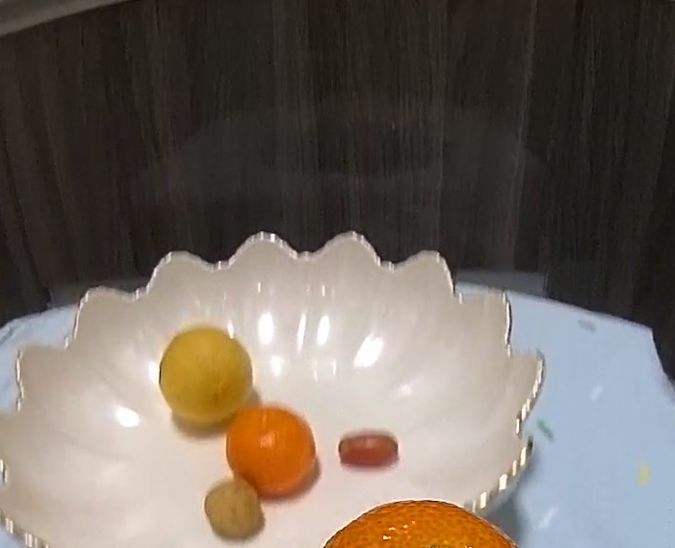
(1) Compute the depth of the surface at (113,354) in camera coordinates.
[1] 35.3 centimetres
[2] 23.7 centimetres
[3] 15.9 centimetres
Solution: [1]
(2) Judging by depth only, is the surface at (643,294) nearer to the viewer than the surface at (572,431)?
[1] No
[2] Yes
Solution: [1]
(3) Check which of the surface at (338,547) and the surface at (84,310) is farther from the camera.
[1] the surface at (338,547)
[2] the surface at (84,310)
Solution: [2]
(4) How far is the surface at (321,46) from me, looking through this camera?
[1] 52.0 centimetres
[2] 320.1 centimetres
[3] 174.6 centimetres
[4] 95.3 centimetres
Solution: [1]
